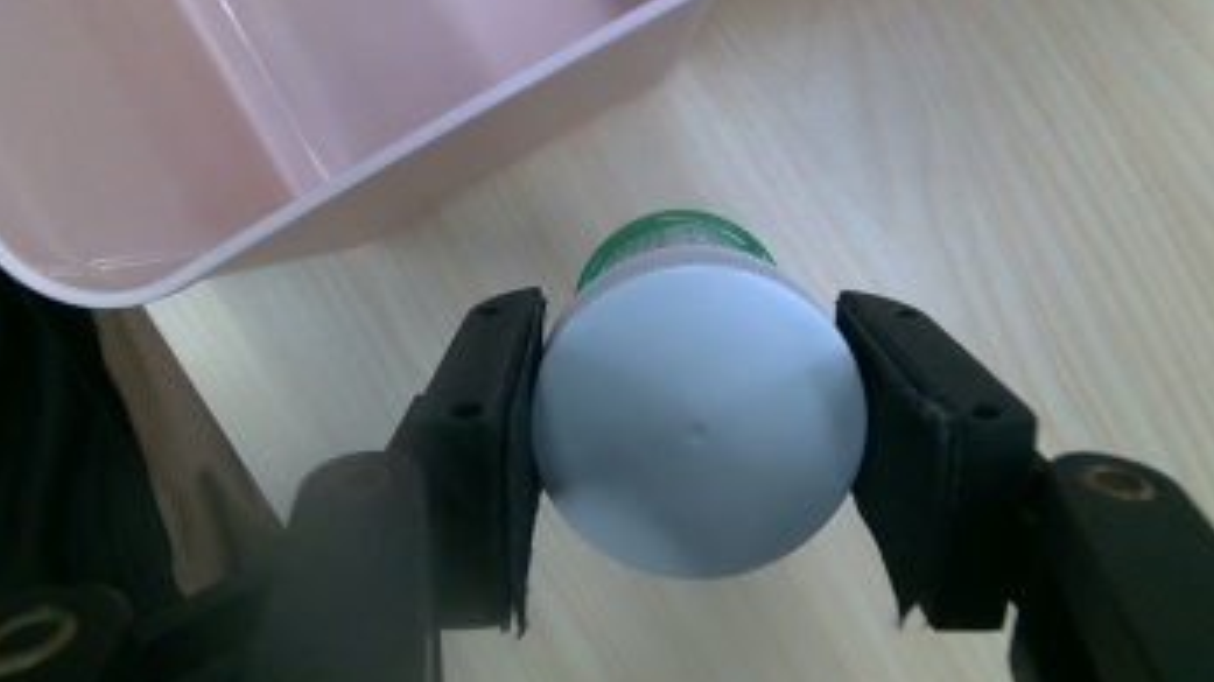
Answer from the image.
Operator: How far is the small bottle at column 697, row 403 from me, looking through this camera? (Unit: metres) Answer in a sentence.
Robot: Relative to the camera, the small bottle at column 697, row 403 sits at a depth of 0.087 metres.
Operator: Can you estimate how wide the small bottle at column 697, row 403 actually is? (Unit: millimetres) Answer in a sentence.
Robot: The width across the small bottle at column 697, row 403 works out to 40 millimetres.
